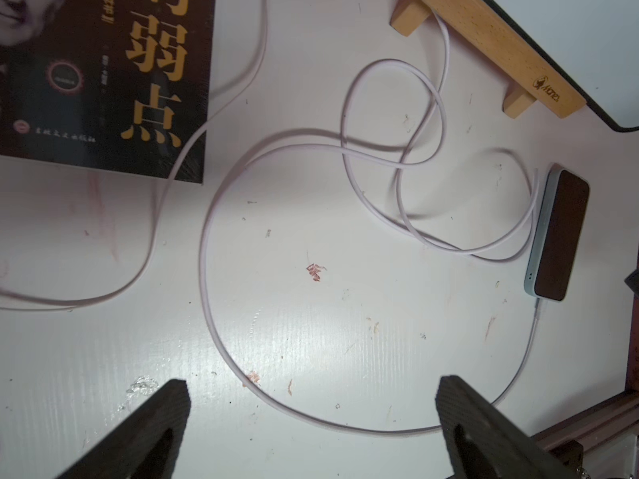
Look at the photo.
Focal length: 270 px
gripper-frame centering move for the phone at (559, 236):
right by 303 mm / down by 60 mm
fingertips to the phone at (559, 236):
387 mm
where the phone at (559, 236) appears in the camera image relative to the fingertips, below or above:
above
